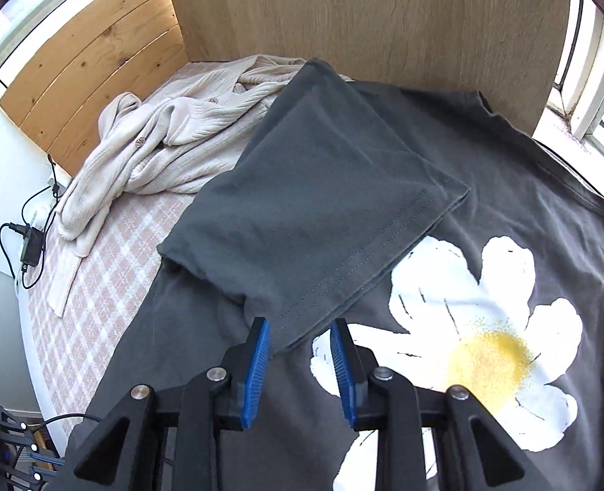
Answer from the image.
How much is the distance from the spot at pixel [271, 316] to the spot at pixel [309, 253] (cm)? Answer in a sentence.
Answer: It's about 3.8 cm.
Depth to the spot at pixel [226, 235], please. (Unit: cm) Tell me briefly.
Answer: 14.2 cm, roughly.
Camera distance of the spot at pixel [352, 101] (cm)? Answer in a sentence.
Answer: The depth is 16.2 cm.
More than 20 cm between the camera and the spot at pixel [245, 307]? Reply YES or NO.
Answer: NO.
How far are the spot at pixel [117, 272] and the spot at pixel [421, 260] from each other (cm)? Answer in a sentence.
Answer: That's roughly 22.9 cm.
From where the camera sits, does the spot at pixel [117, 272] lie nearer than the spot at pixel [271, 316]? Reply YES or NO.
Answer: NO.
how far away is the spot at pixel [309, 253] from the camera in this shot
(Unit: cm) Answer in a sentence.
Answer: The depth is 13.6 cm.
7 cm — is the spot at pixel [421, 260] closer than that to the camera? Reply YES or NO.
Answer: NO.
